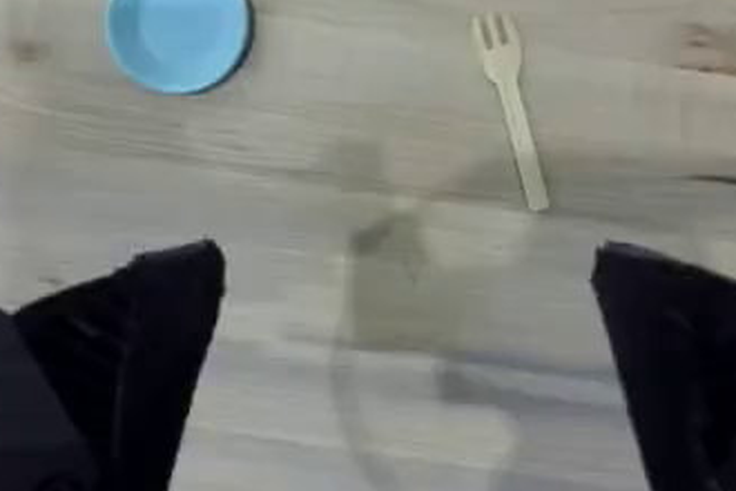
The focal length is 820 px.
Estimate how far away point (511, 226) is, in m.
0.462
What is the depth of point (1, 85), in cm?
46.1
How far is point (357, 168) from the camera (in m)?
0.462
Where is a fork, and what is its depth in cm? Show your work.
Pixel: (511, 106)
Edges: (486, 12), (548, 196)
Apparent size = √((548 − 486)² + (196 − 12)²) = 194 px
Physical size ≈ 11.0 cm
Depth = focal length × physical size ÷ apparent size = 820 × 11.0 ÷ 194 = 46.5 cm
